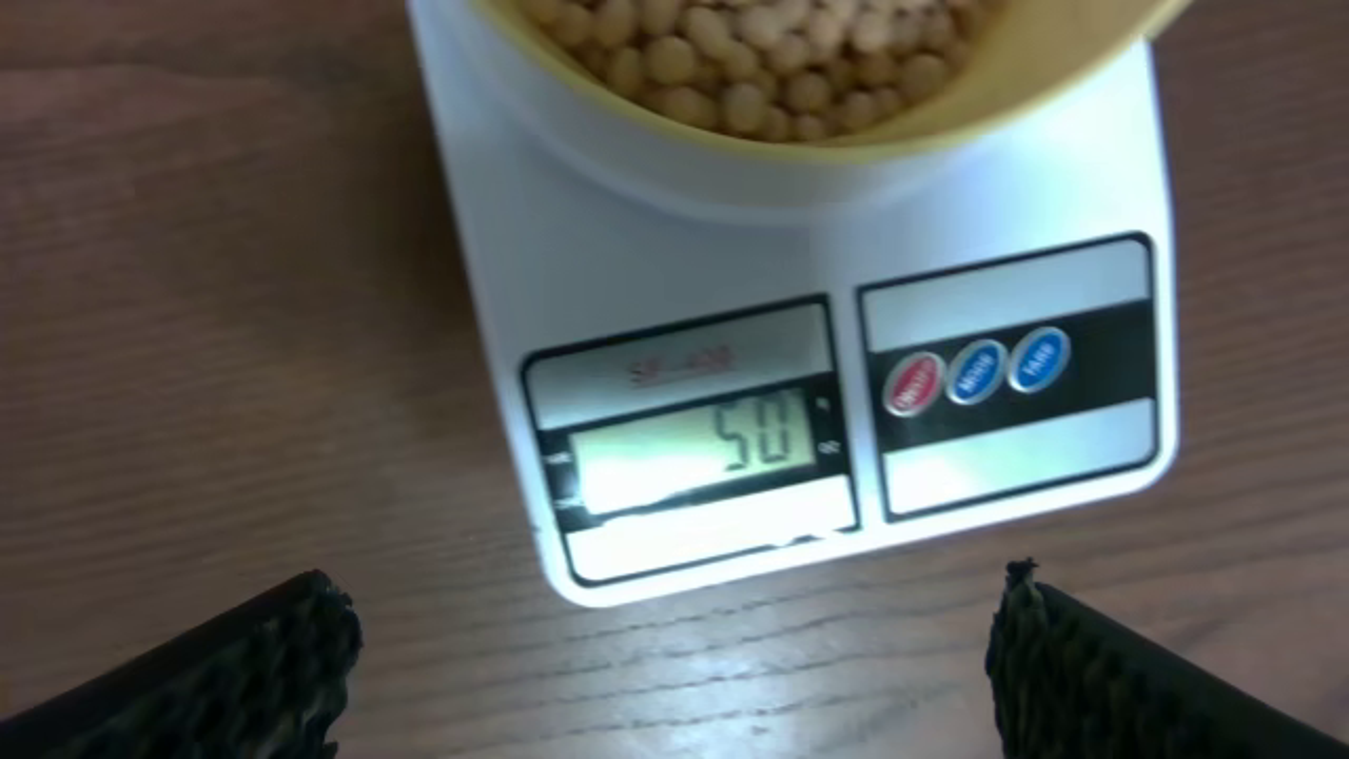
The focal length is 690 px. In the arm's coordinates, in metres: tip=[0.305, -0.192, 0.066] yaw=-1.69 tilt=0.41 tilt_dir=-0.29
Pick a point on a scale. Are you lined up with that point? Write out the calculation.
Scale: pixel (812, 391)
Where the gripper would land: (655, 515)
Error right in the picture ≈ 0.035 m
Error up in the picture ≈ 0.028 m
Picture right, in the arm's axes = (cos(yaw), sin(yaw)) = (cos(-1.69), sin(-1.69)) = (-0.119, -0.993)
Picture up, in the arm's axes = (-sin(yaw), cos(yaw)) = (0.993, -0.119)
Move = error right × picture right + error up × picture up = 0.035 × (-0.119, -0.993) + 0.028 × (0.993, -0.119) = (0.024, -0.038) m
New position = tip + move = (0.305, -0.192) + (0.024, -0.038) = (0.329, -0.230) m
Length of the move = √(0.024² + (-0.038)²) = 0.045 m
Lined up (within 0.02 m)? 0.045 ≥ 0.02, so no
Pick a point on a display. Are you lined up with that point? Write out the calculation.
Display: pixel (677, 452)
Where the gripper would land: (655, 515)
Error right in the picture ≈ 0.005 m
Error up in the picture ≈ 0.015 m
Picture right, in the arm's axes = (cos(yaw), sin(yaw)) = (cos(-1.69), sin(-1.69)) = (-0.119, -0.993)
Picture up, in the arm's axes = (-sin(yaw), cos(yaw)) = (0.993, -0.119)
Move = error right × picture right + error up × picture up = 0.005 × (-0.119, -0.993) + 0.015 × (0.993, -0.119) = (0.014, -0.007) m
New position = tip + move = (0.305, -0.192) + (0.014, -0.007) = (0.319, -0.199) m
Length of the move = √(0.014² + (-0.007)²) = 0.016 m
Lined up (within 0.02 m)? 0.016 < 0.02, so yes
